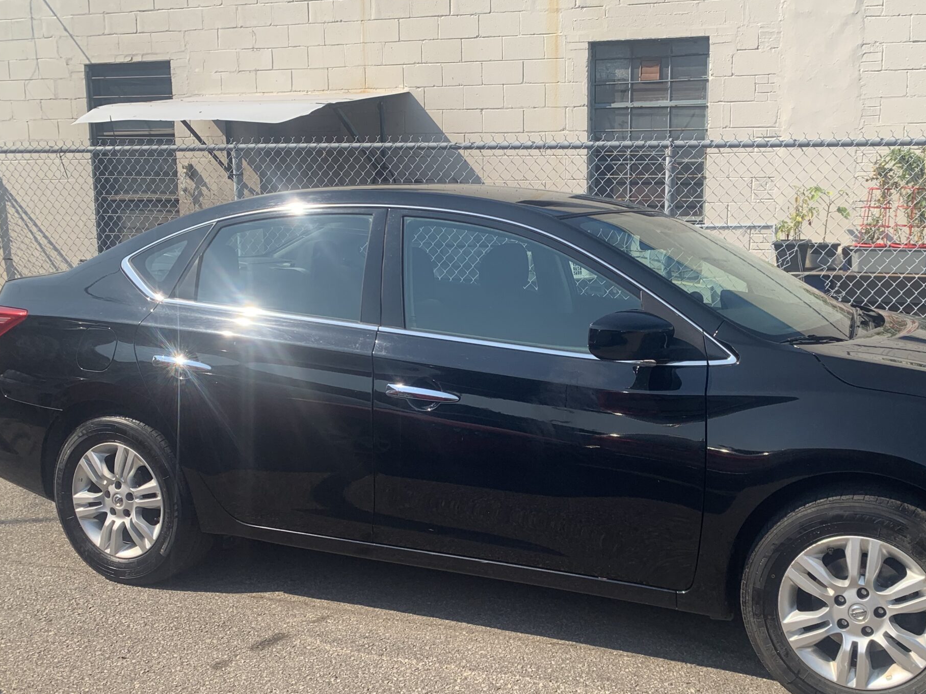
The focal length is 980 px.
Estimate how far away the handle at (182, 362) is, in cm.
346.5
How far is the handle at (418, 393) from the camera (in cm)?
312.2
